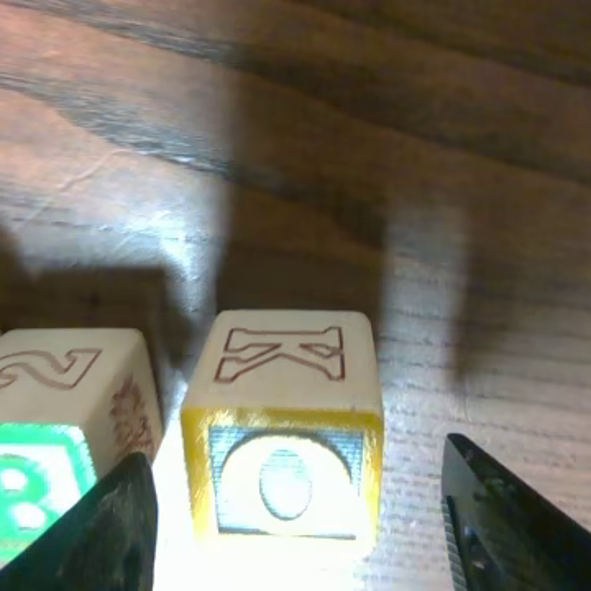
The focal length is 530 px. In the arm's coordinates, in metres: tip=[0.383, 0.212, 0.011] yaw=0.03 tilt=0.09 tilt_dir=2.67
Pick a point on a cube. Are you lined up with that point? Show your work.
Cube: at (281, 409)
Going straight down, the gripper lands at: (280, 488)
Offset right in the image ≈ 0.001 m
Offset up in the image ≈ 0.024 m
Image right, in the arm's axes = (cos(yaw), sin(yaw)) = (cos(0.03), sin(0.03)) = (1.000, 0.030)
Image up, in the arm's axes = (-sin(yaw), cos(yaw)) = (-0.030, 1.000)
Move = offset right · image right + offset up · image up = 0.001 · (1.000, 0.030) + 0.024 · (-0.030, 1.000) = (0.000, 0.024) m
New position = tip + move = (0.383, 0.212) + (0.000, 0.024) = (0.383, 0.236) m
Length of the move = √(0.000² + 0.024²) = 0.024 m
Lined up (within 0.02 m)? 0.024 ≥ 0.02, so no
